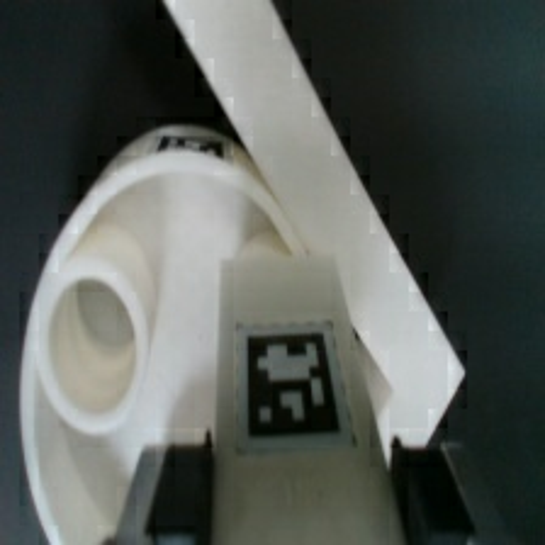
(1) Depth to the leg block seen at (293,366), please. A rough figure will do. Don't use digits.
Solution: eighty-nine millimetres
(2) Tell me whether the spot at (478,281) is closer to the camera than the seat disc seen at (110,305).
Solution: no
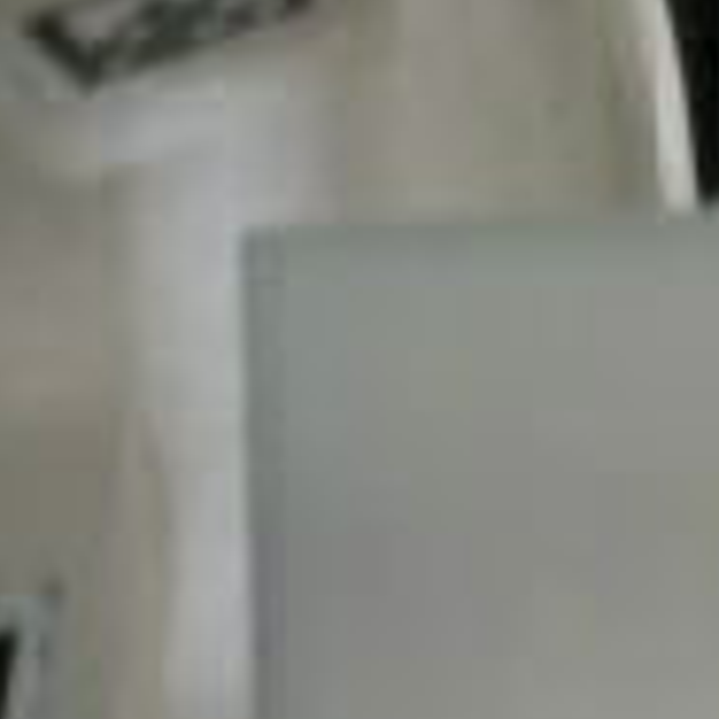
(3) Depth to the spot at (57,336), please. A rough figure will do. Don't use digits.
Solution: one hundred fifty-six millimetres
